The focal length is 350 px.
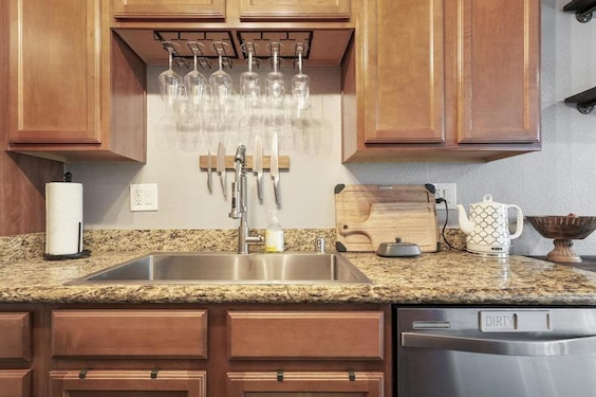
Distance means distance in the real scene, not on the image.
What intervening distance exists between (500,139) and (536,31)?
15.8 inches

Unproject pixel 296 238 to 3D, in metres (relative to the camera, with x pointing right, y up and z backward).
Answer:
(-0.01, -0.19, -1.60)

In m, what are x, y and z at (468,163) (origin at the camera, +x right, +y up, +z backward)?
(0.80, 0.16, -1.63)

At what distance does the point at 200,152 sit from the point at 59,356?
97 cm

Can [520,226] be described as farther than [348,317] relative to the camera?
Yes

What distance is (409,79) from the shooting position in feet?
4.14

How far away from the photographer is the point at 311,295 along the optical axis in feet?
3.00

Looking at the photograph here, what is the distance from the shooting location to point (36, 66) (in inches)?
50.1

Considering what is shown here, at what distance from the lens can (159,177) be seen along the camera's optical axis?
1620 mm

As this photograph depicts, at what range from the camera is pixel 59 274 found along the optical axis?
109cm

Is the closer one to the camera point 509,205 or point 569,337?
point 569,337

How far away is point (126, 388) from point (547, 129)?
6.38 ft

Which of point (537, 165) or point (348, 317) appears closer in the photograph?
point (348, 317)

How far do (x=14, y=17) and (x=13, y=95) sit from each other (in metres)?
0.28

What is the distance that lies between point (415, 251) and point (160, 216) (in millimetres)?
1139

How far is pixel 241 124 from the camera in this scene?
1.63 meters

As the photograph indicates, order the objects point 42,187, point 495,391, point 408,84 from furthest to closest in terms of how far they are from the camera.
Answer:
point 42,187, point 408,84, point 495,391

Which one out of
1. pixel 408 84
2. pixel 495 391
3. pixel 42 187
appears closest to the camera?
pixel 495 391

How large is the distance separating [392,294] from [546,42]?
4.90 feet

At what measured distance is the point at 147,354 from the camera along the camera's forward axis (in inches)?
36.1

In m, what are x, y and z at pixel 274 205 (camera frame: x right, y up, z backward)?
(-0.11, -0.04, -1.63)

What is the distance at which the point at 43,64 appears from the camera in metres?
1.28

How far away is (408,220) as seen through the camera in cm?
156
